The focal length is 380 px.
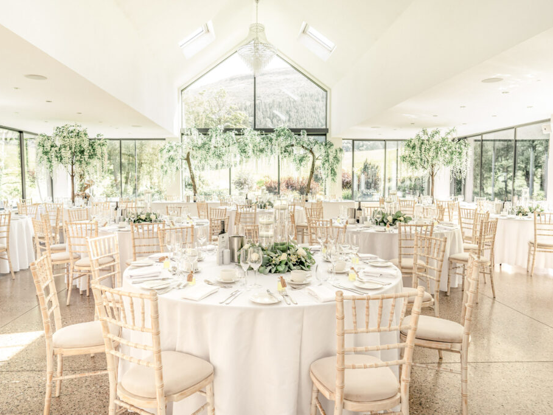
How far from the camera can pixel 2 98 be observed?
7.00 metres

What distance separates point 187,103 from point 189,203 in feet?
13.0

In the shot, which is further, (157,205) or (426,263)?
(157,205)

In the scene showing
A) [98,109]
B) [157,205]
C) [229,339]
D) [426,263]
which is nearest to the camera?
[229,339]

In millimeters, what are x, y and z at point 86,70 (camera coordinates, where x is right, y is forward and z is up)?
(-2860, 5702, 2066)

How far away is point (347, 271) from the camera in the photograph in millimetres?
3144

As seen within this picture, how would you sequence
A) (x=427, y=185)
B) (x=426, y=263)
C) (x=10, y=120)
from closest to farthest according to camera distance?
(x=426, y=263) → (x=10, y=120) → (x=427, y=185)

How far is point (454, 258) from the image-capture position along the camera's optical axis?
5543mm

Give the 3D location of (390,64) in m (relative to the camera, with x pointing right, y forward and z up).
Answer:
(2.40, 8.19, 3.00)

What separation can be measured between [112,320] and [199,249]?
4.88ft

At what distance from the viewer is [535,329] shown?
4343mm

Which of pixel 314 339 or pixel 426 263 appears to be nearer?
pixel 314 339

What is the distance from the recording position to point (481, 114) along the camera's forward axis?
8909mm

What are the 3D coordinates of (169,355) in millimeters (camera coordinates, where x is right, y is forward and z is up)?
(-647, 2302, -894)

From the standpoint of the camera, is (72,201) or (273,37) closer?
(72,201)

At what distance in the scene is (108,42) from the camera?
6.62m

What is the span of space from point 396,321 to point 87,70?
5.53m

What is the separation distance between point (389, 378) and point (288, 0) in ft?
32.6

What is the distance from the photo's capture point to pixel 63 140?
9285 millimetres

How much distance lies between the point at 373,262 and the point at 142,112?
7.15 metres

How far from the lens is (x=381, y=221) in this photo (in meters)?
6.15

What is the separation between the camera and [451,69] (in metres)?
5.86

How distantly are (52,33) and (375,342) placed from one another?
5.13 metres
